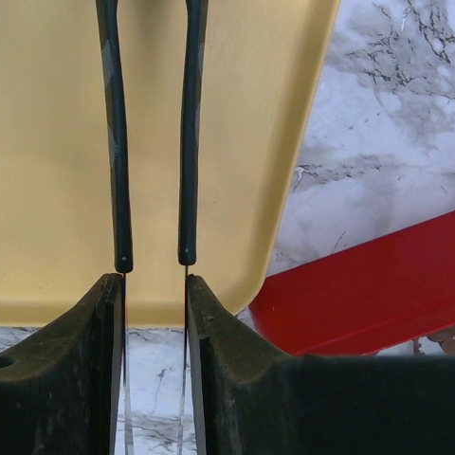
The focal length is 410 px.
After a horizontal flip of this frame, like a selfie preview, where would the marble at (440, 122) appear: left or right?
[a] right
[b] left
b
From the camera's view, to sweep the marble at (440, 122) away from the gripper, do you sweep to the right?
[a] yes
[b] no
a
